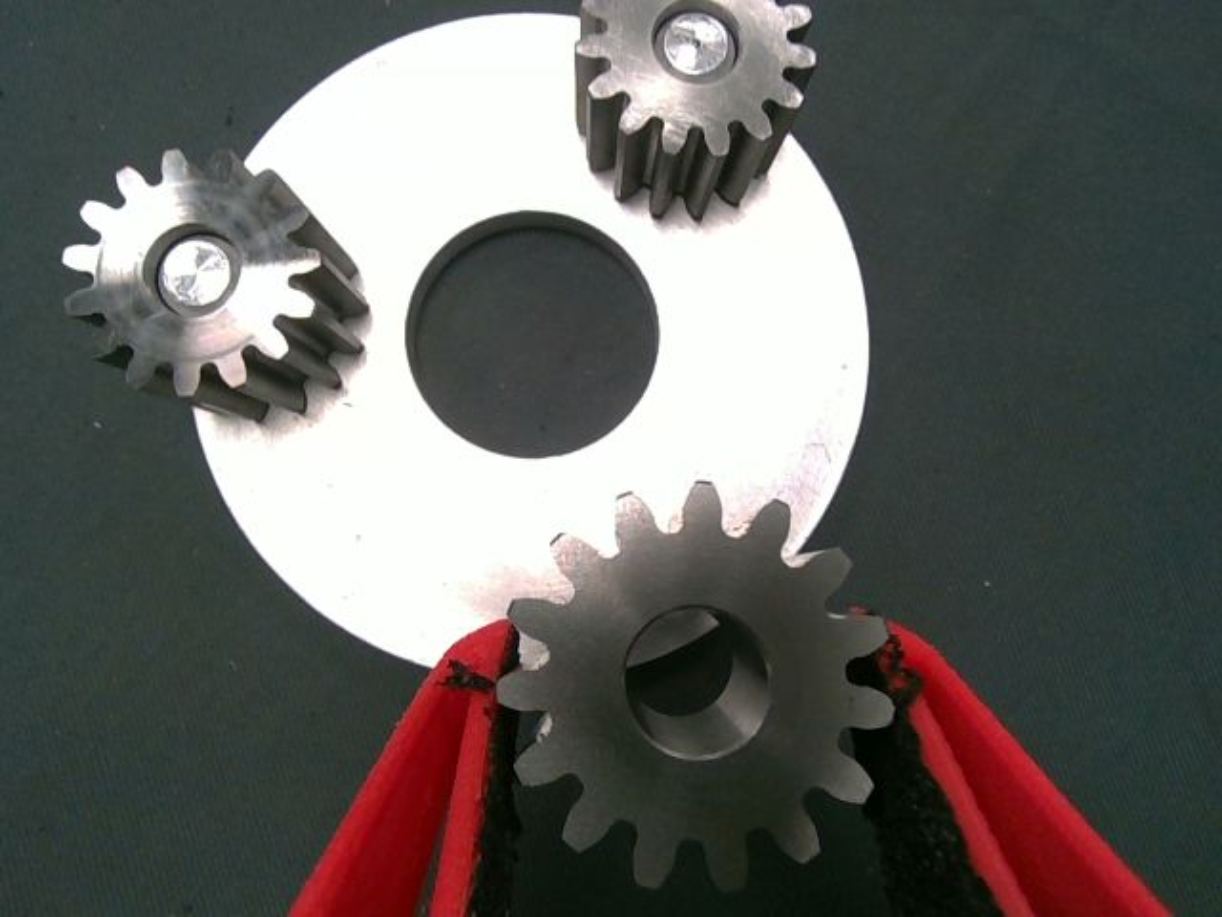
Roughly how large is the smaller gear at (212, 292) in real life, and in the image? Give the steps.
Actual size ~ 3.9 cm
Edges: (126, 367), (308, 210)
Size in the image = sqrt((308 - 126)**2 + (367 - 210)**2) = 240 px
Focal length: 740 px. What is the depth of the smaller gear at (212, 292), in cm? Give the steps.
Distance = focal length * actual size / size in the image = 740 * 3.9 / 240 = 12.0 cm
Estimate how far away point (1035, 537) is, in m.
0.159
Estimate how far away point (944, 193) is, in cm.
16.6
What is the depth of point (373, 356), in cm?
14.9
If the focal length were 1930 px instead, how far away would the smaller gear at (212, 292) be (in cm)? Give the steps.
Distance = focal length * actual size / size in the image = 1930 * 3.9 / 240 = 31.4 cm
